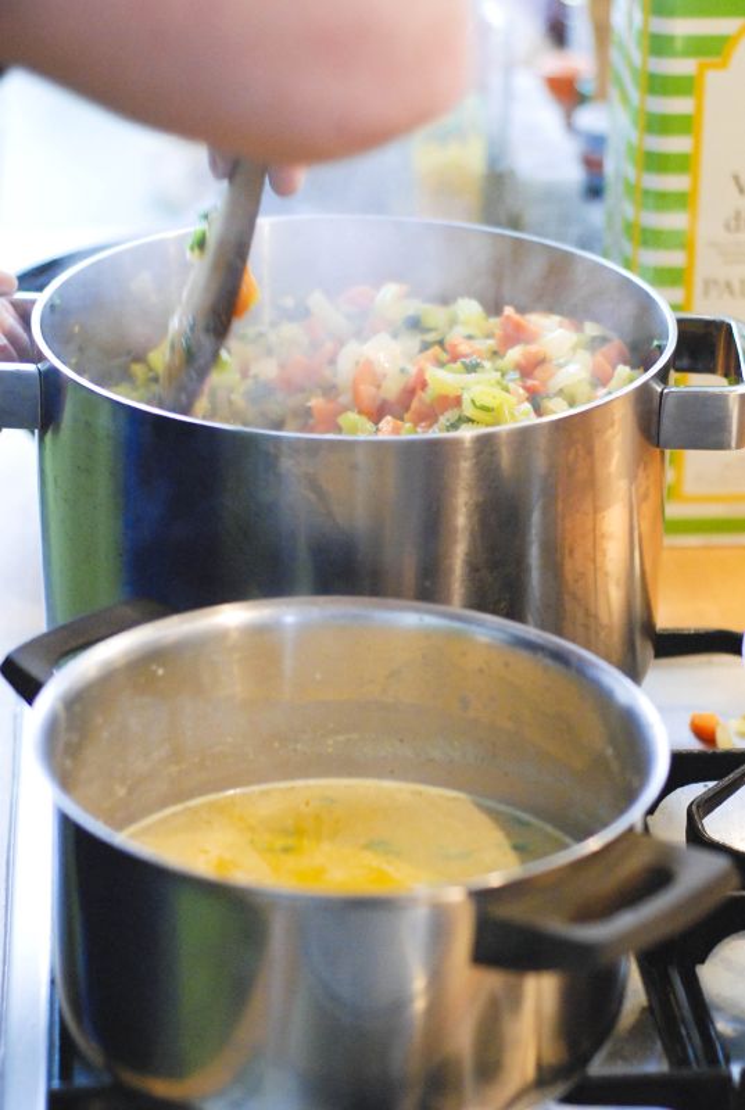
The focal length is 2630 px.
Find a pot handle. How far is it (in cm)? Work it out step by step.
Pixel: (601, 905)
Edge pixels: (476, 944), (734, 869)
Span in the image = sqrt((734 - 476)^2 + (944 - 869)^2) = 269 px
Actual span ≈ 7.8 cm
Depth = focal length * actual span / span in the image = 2630 * 7.8 / 269 = 76.3 cm
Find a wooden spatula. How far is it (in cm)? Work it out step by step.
Pixel: (211, 289)
Edge pixels: (172, 411), (253, 164)
Span in the image = sqrt((253 - 172)^2 + (411 - 164)^2) = 260 px
Actual span ≈ 10.1 cm
Depth = focal length * actual span / span in the image = 2630 * 10.1 / 260 = 102.2 cm
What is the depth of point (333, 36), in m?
0.74
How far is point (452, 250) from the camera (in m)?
1.16
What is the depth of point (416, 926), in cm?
75.8
